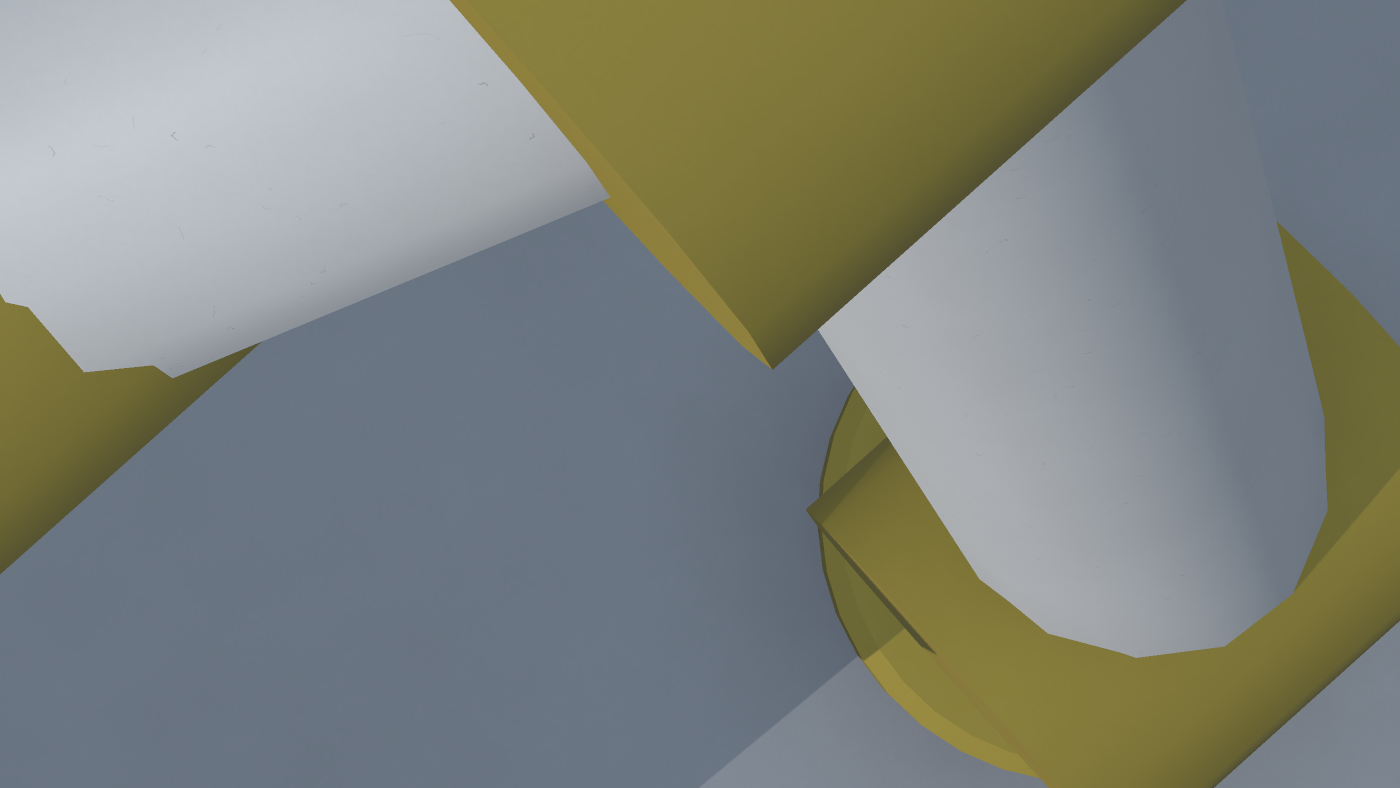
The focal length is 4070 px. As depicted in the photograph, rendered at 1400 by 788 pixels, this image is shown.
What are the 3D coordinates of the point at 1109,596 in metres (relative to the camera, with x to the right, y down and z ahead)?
(0.065, 0.032, 0.642)

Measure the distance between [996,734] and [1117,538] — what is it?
9.86 inches

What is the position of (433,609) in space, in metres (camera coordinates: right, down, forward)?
(-0.058, 0.047, 0.890)

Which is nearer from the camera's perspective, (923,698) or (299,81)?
(299,81)

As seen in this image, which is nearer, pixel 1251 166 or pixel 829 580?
pixel 1251 166

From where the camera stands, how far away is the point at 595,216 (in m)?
0.893

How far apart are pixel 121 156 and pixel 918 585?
0.294m

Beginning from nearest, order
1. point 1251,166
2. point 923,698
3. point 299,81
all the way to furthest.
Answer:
point 299,81, point 1251,166, point 923,698

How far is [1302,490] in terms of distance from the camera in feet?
2.159

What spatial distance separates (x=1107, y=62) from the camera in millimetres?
414

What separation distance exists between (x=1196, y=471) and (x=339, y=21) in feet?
0.723

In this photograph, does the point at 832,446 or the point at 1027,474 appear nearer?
the point at 1027,474

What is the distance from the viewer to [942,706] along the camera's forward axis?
0.854 m

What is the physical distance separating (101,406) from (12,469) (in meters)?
0.012

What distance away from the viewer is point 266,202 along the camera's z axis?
0.420 metres

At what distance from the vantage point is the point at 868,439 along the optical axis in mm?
856

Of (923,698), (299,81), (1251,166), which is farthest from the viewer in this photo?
(923,698)

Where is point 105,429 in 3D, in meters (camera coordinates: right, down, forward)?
(-0.066, 0.004, 0.451)

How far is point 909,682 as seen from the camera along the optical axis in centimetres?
85.5

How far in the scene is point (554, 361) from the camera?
89.2cm

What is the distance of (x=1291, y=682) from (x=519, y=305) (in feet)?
0.807

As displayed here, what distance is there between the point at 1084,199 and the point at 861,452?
388mm

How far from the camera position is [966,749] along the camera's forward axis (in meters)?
0.857
